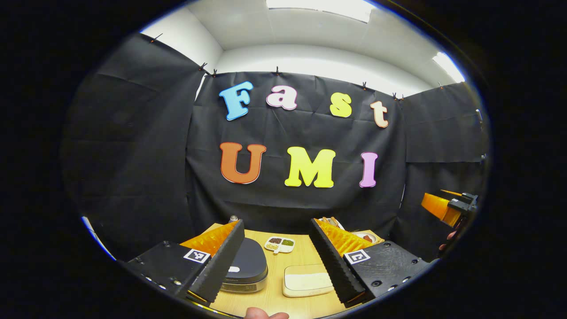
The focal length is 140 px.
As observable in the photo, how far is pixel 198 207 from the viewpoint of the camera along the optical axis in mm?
832

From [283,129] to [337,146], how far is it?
0.410 meters

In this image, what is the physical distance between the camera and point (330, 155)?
0.962 m

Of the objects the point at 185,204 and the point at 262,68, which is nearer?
the point at 185,204

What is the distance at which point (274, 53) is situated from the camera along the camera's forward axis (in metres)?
1.015

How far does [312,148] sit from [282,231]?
2.238 ft

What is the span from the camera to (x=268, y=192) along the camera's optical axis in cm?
88.8

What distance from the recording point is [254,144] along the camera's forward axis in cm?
91.7

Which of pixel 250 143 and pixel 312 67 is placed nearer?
pixel 250 143

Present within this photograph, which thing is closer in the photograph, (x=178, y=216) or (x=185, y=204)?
(x=178, y=216)

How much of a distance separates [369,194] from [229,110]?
1.219m

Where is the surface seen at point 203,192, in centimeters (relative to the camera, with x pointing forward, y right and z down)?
(84.4, -55.1, 24.8)

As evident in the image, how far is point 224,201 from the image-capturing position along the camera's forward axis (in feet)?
2.752

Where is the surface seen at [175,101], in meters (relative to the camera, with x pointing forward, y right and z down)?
(0.646, -0.709, -0.437)

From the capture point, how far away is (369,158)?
915mm

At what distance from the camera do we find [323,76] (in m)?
1.035

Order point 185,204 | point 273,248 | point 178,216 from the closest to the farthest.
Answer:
point 273,248
point 178,216
point 185,204

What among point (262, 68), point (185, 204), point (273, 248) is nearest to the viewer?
point (273, 248)

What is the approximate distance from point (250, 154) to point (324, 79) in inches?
36.53

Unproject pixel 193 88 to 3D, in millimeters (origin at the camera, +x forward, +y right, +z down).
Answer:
(771, -672, -614)

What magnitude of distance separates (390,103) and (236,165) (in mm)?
1466

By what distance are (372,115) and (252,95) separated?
0.982m

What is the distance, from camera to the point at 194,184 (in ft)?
2.737
